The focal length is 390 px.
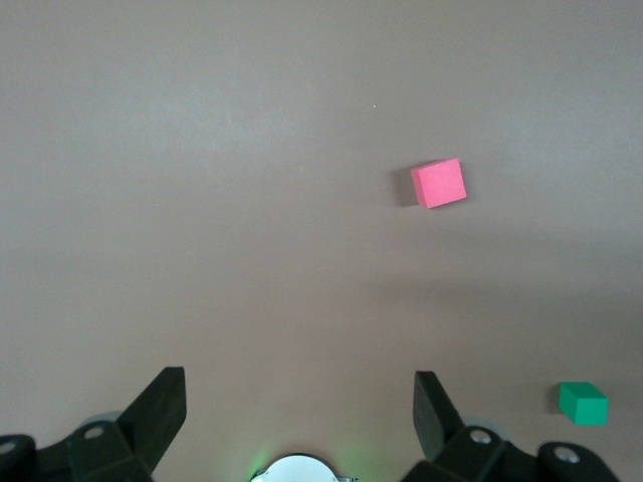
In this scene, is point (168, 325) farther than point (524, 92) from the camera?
Yes

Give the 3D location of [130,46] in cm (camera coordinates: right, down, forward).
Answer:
(-30.5, -31.1, 60.4)

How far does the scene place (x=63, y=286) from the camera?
27.01 inches

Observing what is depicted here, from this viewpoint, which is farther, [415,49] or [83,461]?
[415,49]

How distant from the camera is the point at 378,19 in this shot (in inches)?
22.88

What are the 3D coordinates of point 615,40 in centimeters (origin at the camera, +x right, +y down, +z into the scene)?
(43.0, -30.3, 57.2)

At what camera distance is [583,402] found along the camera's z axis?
0.64 metres

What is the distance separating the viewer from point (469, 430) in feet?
0.35

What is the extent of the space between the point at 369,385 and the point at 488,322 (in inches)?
9.29

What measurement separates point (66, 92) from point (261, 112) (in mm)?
318

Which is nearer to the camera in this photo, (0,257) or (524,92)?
(524,92)

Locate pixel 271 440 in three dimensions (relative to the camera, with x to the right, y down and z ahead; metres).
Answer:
(-0.099, 0.367, 0.728)

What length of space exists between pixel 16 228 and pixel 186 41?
1.428ft

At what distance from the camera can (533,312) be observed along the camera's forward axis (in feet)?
2.16

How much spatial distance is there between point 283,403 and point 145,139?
51.8 cm

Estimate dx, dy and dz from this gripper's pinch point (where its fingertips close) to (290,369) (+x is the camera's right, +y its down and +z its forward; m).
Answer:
(-0.050, 0.160, 0.534)

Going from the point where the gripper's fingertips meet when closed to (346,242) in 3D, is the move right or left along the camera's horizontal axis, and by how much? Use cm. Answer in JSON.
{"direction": "right", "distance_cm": 4.6}

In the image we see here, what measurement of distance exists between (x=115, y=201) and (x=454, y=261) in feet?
1.90

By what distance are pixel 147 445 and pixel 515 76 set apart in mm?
664

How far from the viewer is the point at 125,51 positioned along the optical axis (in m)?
0.61

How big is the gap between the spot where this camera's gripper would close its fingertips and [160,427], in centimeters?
5.7

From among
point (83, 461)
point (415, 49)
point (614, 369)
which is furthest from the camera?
point (614, 369)

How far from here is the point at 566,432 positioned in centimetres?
69.9

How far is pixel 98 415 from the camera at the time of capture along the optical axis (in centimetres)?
73.4

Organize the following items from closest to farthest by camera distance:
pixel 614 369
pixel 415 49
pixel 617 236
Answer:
pixel 415 49, pixel 617 236, pixel 614 369

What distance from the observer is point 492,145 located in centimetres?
60.9

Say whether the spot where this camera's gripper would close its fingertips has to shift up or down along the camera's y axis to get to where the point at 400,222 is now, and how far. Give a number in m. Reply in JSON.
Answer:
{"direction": "up", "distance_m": 0.100}
